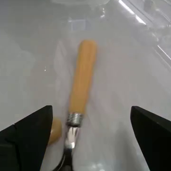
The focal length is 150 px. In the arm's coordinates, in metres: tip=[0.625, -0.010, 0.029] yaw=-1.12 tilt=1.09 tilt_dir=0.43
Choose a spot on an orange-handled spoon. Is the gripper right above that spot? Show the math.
Orange-handled spoon: at (81, 81)
Where the gripper would land: (91, 122)
Gap right in the image ≈ -0.007 m
Gap up in the image ≈ 0.033 m
Image right, in the arm's axes = (cos(yaw), sin(yaw)) = (cos(-1.12), sin(-1.12)) = (0.436, -0.900)
Image up, in the arm's axes = (-sin(yaw), cos(yaw)) = (0.900, 0.436)
Move = gap right × image right + gap up × image up = -0.007 × (0.436, -0.900) + 0.033 × (0.900, 0.436) = (0.027, 0.021) m
Goal = tip + move = (0.625, -0.010) + (0.027, 0.021) = (0.652, 0.011) m
Distance to move = √(0.027² + 0.021²) = 0.034 m
Lined up (within 0.02 m)? 0.034 ≥ 0.02, so no
